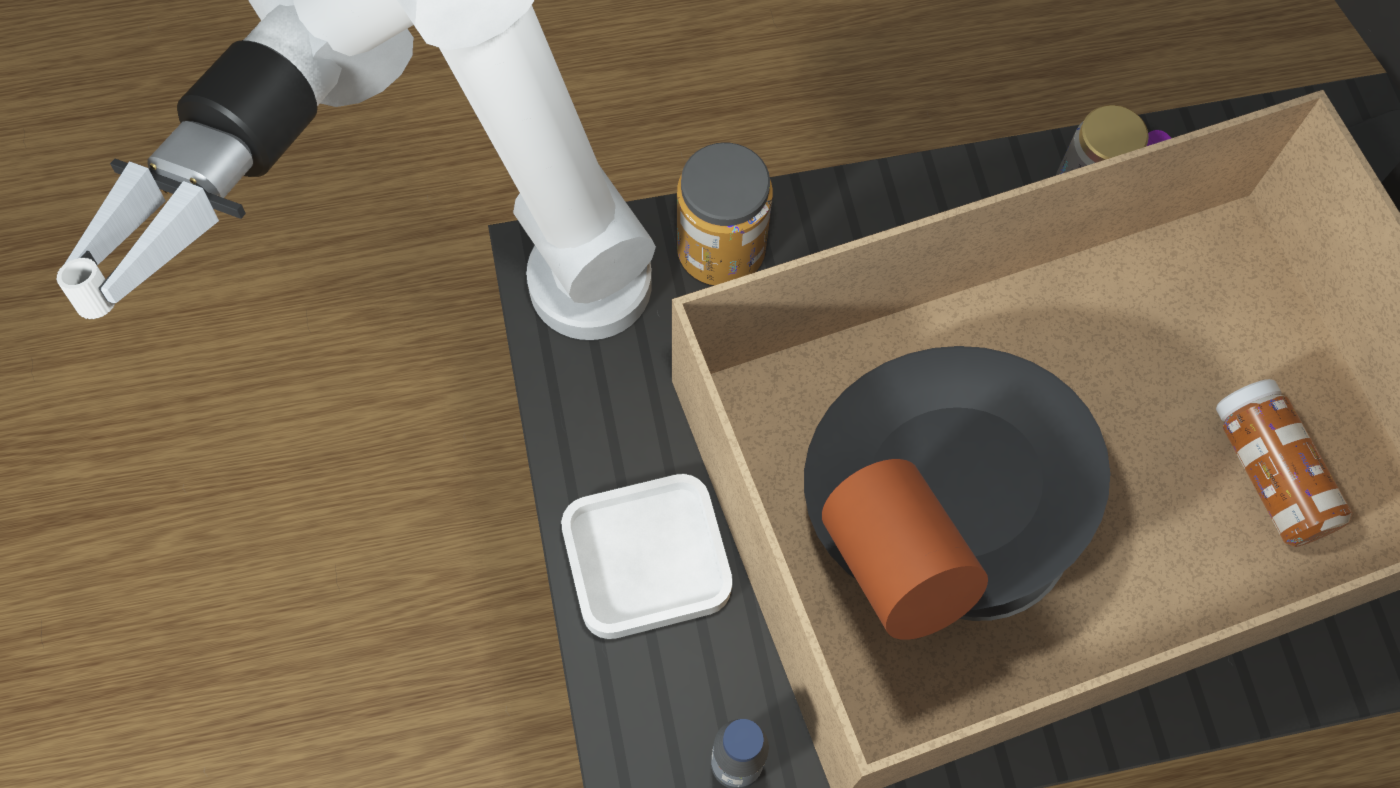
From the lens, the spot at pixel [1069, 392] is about 1.2 m away.
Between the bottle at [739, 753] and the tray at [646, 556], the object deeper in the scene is the tray.
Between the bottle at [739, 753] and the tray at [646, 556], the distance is 0.2 m.
